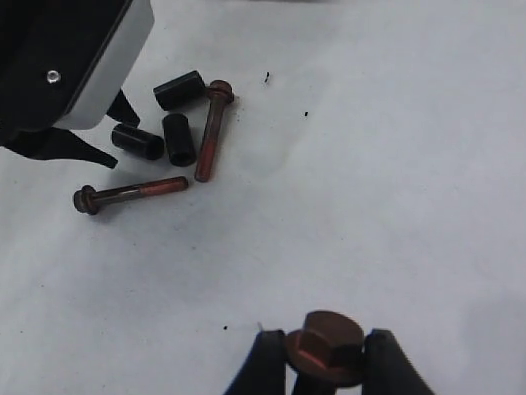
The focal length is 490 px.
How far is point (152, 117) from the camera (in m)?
0.36
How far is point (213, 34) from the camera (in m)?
0.38
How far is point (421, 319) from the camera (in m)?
0.26
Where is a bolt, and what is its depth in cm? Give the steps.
Position in the image: (88, 200)
Edges: (73, 201), (173, 192)
Size in the image = √((173 - 73)² + (201 - 192)²) = 100 px
Real size ≈ 6.5 cm
Distance = focal length · real size / size in the image = 490 · 6.5 / 100 = 31.9 cm
